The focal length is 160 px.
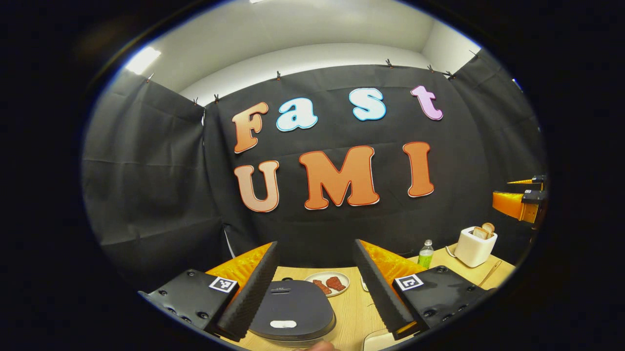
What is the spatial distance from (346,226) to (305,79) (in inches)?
40.38

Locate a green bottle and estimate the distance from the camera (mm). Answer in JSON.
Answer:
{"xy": [426, 254], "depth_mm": 404}

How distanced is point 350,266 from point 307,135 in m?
0.815

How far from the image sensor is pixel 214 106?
992 millimetres

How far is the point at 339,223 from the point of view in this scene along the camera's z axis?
70.6 centimetres

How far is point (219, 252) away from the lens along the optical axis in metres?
0.813

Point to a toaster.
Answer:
(475,246)

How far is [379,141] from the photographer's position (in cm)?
66.3

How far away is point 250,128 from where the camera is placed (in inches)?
34.70

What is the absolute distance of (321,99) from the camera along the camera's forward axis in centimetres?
78.3

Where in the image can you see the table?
(354,317)

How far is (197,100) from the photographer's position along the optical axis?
0.943 metres

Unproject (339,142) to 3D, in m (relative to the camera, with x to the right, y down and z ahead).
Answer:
(0.130, -0.189, 0.724)

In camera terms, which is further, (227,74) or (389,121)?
(227,74)

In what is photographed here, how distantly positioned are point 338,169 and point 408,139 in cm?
38.3

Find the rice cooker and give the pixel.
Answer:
(292, 312)

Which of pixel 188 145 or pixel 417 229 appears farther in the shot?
pixel 188 145

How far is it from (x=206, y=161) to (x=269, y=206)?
62.8 centimetres

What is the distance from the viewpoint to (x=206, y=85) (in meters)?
1.066

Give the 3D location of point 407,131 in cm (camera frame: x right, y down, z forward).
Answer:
(45.7, -24.8, 62.1)

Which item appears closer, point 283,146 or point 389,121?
point 389,121
